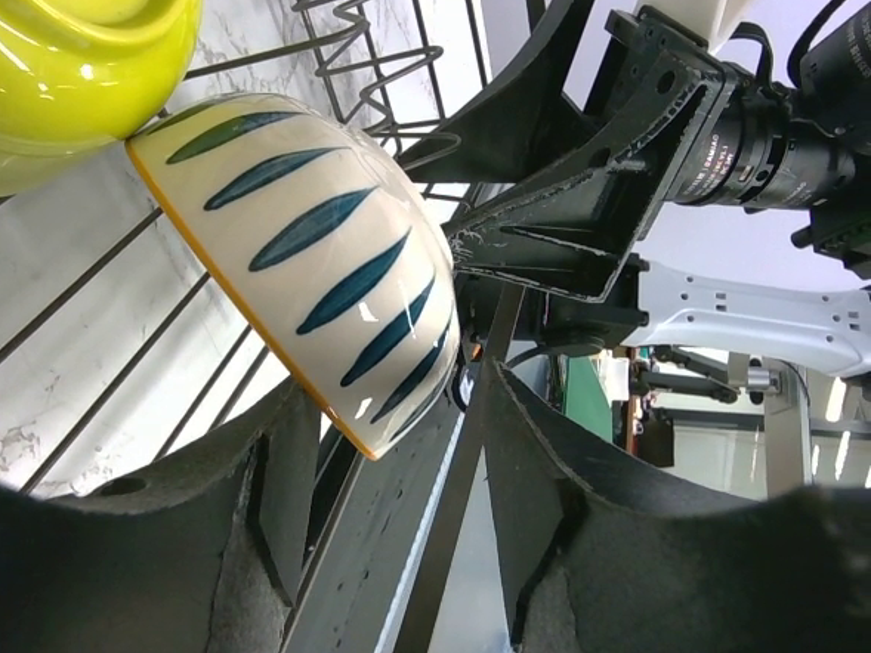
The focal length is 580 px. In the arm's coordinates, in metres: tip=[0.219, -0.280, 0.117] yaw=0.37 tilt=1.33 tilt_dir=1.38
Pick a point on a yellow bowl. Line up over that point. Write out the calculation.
Yellow bowl: at (61, 45)
Spot straight below the gripper: (399, 375)
Error right in the picture: about -0.076 m
Error up in the picture: about 0.059 m
Picture right, in the arm's axes = (cos(yaw), sin(yaw)) = (cos(0.37), sin(0.37)) = (0.932, 0.362)
Picture up, in the arm's axes = (-sin(yaw), cos(yaw)) = (-0.362, 0.932)
Move = error right * picture right + error up * picture up = -0.076 * (0.932, 0.362) + 0.059 * (-0.362, 0.932) = (-0.092, 0.027) m
Goal = tip + move = (0.219, -0.280) + (-0.092, 0.027) = (0.127, -0.253) m
Distance to move = sqrt((-0.092)^2 + 0.027^2) = 0.096 m
Lined up before moving (within 0.02 m)? 0.096 >= 0.02, so no
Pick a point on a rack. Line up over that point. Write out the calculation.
Rack: at (370, 114)
Spot straight below the gripper: (399, 375)
Error right in the picture: about 0.184 m (measured in the arm's xy plane; from this camera angle, the point appears left of the landing spot)
Error up in the picture: about 0.160 m
Picture right, in the arm's axes = (cos(yaw), sin(yaw)) = (cos(0.37), sin(0.37)) = (0.932, 0.362)
Picture up, in the arm's axes = (-sin(yaw), cos(yaw)) = (-0.362, 0.932)
Move = error right * picture right + error up * picture up = 0.184 * (0.932, 0.362) + 0.160 * (-0.362, 0.932) = (0.114, 0.216) m
Goal = tip + move = (0.219, -0.280) + (0.114, 0.216) = (0.333, -0.064) m
Distance to move = sqrt(0.114^2 + 0.216^2) = 0.244 m
Lined up before moving (within 0.02 m)? 0.244 >= 0.02, so no
